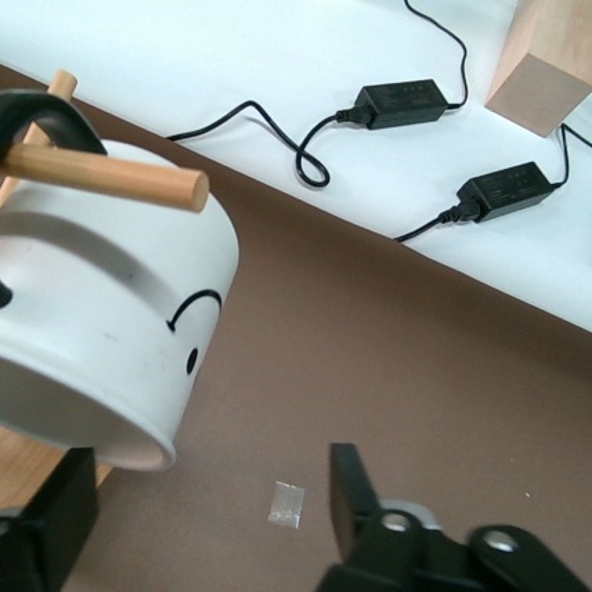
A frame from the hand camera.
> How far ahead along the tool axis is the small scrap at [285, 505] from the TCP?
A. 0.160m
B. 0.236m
B. 0.236m
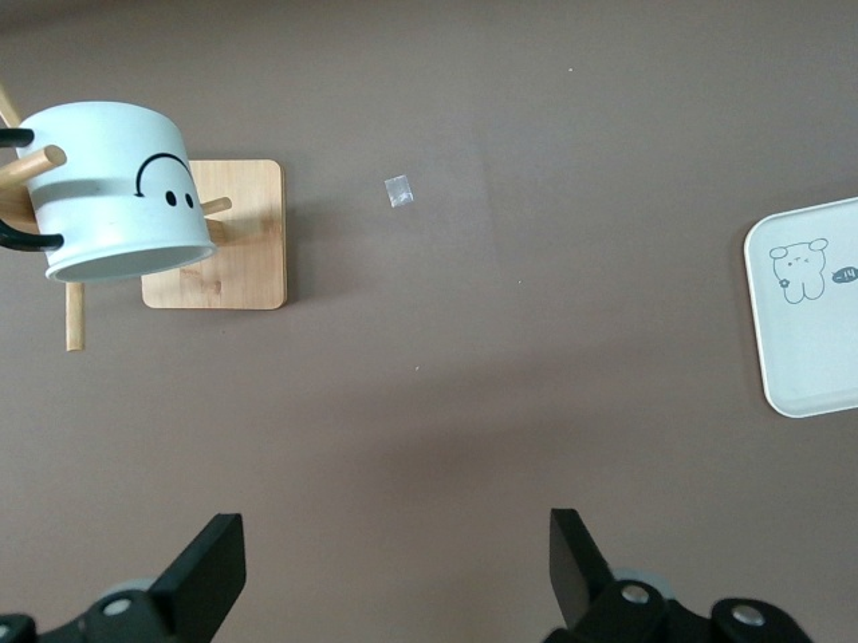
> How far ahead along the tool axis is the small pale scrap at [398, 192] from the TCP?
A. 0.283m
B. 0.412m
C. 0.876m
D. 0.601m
B. 0.412m
